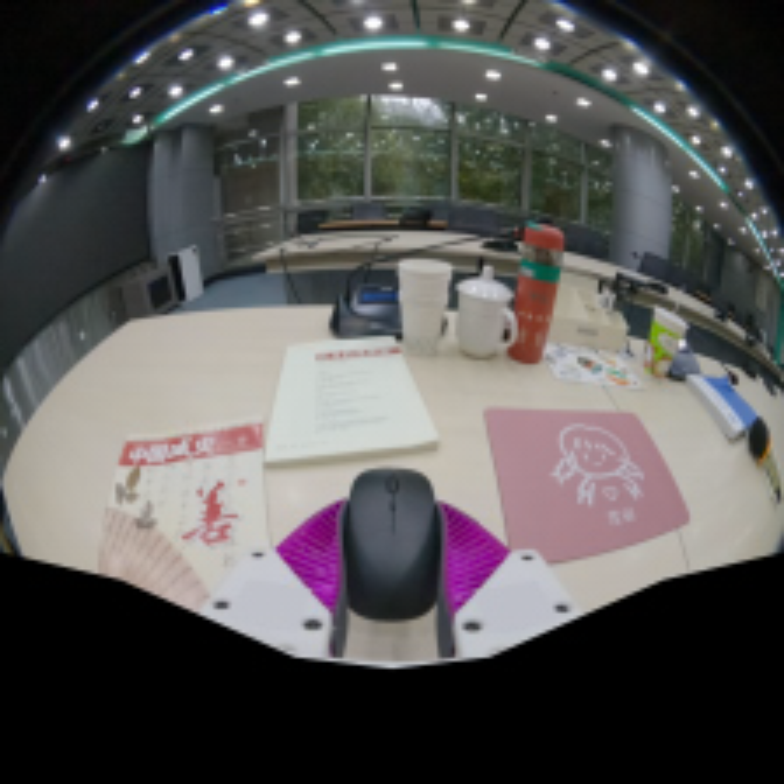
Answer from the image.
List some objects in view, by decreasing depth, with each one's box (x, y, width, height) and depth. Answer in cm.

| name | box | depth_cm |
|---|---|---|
| black electronic device | [399, 206, 31, 22] | 235.9 |
| beige tissue box | [550, 273, 76, 77] | 51.3 |
| sticker sheet | [546, 343, 98, 45] | 46.8 |
| white paper cup | [399, 294, 45, 63] | 44.5 |
| white lidded mug | [455, 266, 63, 91] | 41.8 |
| white paper booklet | [266, 336, 172, 126] | 37.8 |
| red bottle | [508, 224, 56, 140] | 36.6 |
| pink mouse pad | [486, 410, 204, 154] | 26.8 |
| sticker sheet | [98, 424, 172, 185] | 23.2 |

